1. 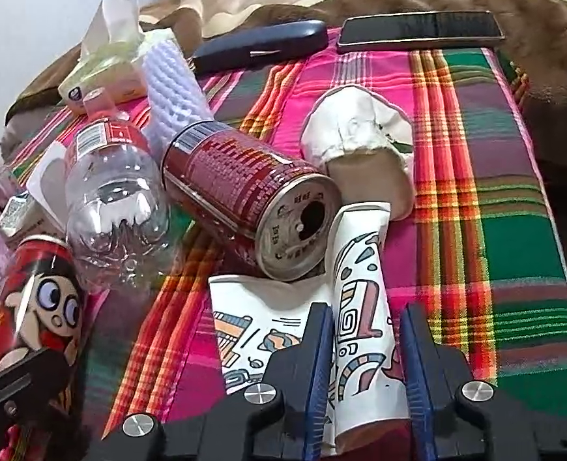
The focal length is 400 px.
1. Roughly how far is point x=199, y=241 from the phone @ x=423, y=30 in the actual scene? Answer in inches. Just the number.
11.1
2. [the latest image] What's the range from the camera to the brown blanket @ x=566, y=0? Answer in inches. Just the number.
16.7
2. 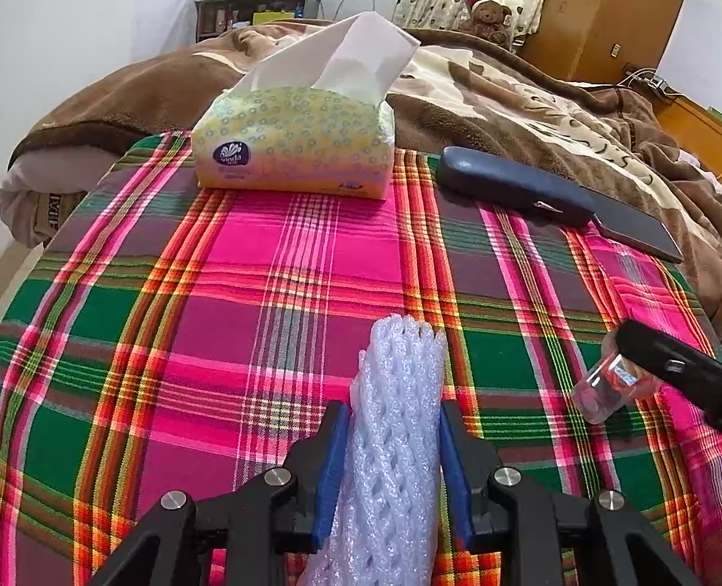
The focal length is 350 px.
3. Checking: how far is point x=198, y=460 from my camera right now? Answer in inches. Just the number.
4.4
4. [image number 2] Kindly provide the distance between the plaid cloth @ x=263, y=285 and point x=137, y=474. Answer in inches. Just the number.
4.3
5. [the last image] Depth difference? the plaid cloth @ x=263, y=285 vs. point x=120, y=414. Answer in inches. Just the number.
2.3
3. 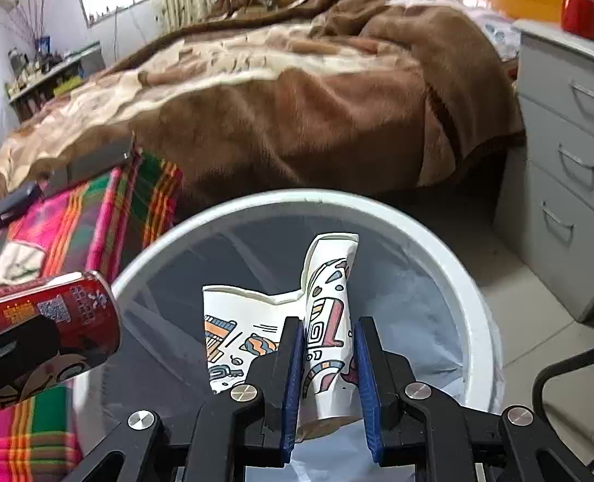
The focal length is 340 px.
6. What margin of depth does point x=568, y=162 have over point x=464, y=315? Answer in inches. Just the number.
13.3
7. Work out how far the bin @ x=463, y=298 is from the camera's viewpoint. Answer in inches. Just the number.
6.1
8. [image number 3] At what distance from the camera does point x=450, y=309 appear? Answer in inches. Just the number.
6.4
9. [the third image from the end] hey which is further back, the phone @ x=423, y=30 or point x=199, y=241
phone @ x=423, y=30
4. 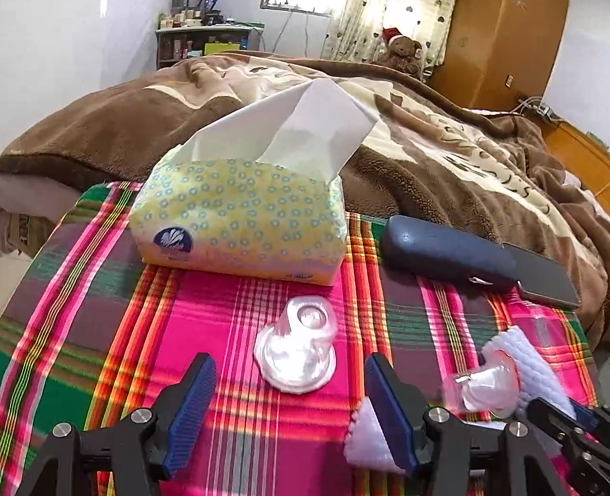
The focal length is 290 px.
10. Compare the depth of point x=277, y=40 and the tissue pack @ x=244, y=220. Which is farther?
point x=277, y=40
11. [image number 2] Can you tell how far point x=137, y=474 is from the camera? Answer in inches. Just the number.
4.0
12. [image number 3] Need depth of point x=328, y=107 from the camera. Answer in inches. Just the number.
22.9
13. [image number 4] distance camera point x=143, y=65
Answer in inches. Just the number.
57.9
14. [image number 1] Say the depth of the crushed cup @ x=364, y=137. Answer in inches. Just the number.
6.7
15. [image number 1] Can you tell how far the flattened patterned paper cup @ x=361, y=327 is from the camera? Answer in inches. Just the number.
4.2
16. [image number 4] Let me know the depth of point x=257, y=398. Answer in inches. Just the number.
5.3
